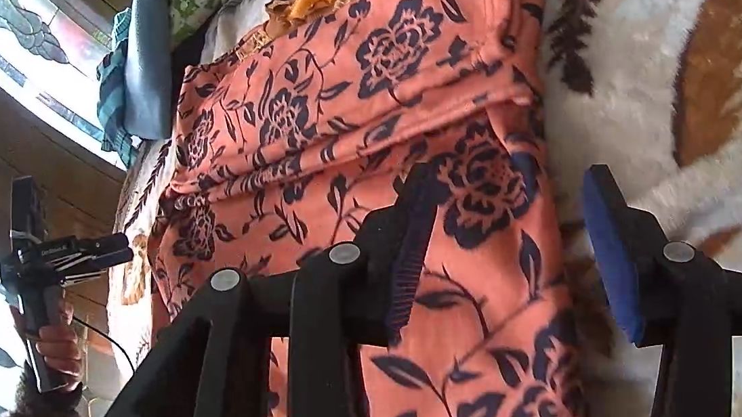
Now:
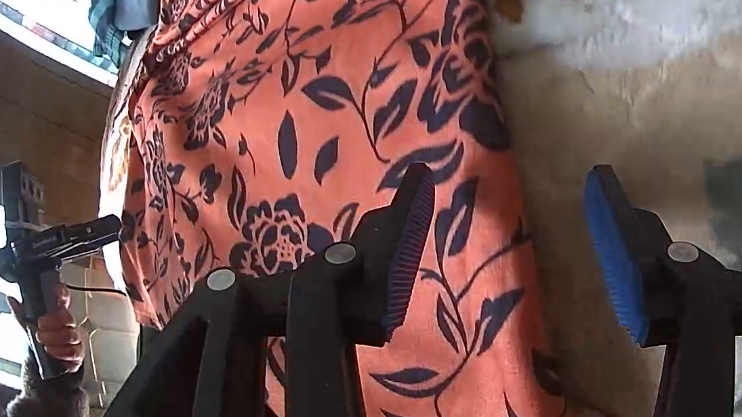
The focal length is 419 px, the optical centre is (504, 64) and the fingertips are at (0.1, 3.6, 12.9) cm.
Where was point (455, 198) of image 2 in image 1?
out of view
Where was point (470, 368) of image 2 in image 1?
out of view
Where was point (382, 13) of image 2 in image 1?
[457, 307]
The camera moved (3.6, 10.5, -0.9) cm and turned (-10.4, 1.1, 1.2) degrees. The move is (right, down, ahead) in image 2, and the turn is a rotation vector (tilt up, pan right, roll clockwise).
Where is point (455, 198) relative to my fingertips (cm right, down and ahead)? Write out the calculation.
Same point in image 1: out of view, so can't triangulate
Depth by eye ≈ 13.5 cm
Right of the camera ≈ -1.6 cm
Down from the camera ≈ 4.5 cm
From the fingertips = (right, down, depth) - fingertips = (-1.6, 4.5, 13.5) - (0.1, 3.6, 12.9) = (-1.7, 0.9, 0.6) cm
Between the fingers? yes
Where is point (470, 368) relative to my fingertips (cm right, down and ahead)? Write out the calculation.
Same point in image 1: out of view, so can't triangulate
Depth by eye ≈ 11.1 cm
Right of the camera ≈ -1.1 cm
Down from the camera ≈ 10.1 cm
From the fingertips = (right, down, depth) - fingertips = (-1.1, 10.1, 11.1) - (0.1, 3.6, 12.9) = (-1.2, 6.5, -1.8) cm
Between the fingers? no
